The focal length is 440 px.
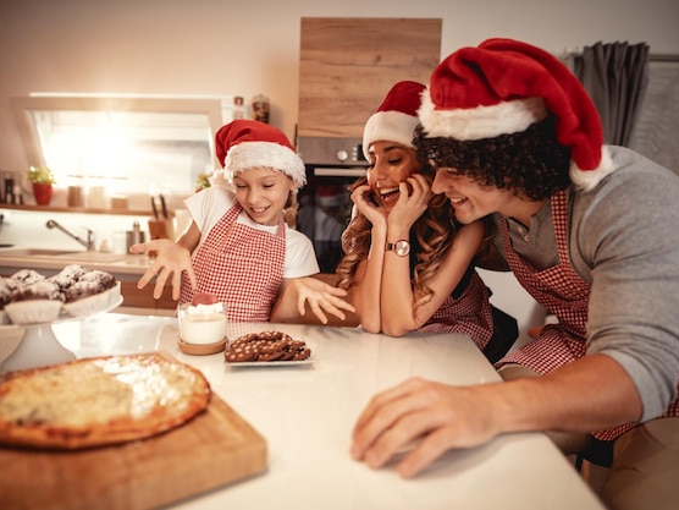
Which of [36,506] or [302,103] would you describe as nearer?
[36,506]

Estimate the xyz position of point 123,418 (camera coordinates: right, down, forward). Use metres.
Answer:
(-0.29, 0.22, 0.60)

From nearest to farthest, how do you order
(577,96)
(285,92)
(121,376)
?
(121,376), (577,96), (285,92)

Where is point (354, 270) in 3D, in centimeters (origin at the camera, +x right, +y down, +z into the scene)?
(6, 6, 159)

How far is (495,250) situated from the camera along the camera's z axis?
1498 millimetres

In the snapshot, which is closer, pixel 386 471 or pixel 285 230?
pixel 386 471

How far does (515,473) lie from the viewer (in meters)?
0.60

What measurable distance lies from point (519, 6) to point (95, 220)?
11.6 ft

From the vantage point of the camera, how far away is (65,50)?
338cm

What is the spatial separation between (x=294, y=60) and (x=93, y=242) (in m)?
2.09

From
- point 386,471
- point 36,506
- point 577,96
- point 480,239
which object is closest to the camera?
point 36,506

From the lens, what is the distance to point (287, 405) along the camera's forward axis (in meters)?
0.76

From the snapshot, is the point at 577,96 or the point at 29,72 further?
the point at 29,72

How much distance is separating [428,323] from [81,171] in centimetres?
323

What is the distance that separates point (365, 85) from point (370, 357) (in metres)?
2.01

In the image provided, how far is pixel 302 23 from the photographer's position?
2585 millimetres

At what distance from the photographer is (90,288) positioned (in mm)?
906

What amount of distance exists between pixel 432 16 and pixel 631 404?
9.88ft

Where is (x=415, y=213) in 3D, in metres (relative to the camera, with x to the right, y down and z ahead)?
(0.24, -0.13, 1.38)

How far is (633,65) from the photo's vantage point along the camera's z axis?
2.83 metres

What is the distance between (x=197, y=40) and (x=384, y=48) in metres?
1.53

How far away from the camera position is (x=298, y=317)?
1674 millimetres

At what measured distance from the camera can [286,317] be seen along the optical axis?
1623mm
